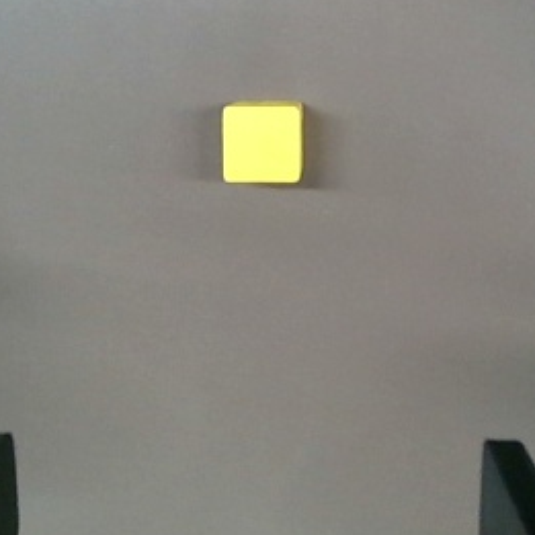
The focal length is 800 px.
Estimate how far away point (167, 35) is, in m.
0.55
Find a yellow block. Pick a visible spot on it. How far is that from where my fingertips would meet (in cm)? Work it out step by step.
Where the fingertips would meet: pixel (256, 460), depth ≈ 16.4 cm
Yellow block: pixel (265, 128), depth ≈ 51.1 cm
Forward = object depth − fingertip depth = 51.1 − 16.4 = 34.7 cm
Right of the fingertips ≈ -1.7 cm
Down from the fingertips ≈ -8.7 cm
Total distance = √(forward² + right² + down²) = √(34.7² + (-1.7)² + (-8.7)²) = 35.8 cm
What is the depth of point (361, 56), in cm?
54.4
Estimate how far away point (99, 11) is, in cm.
54.9
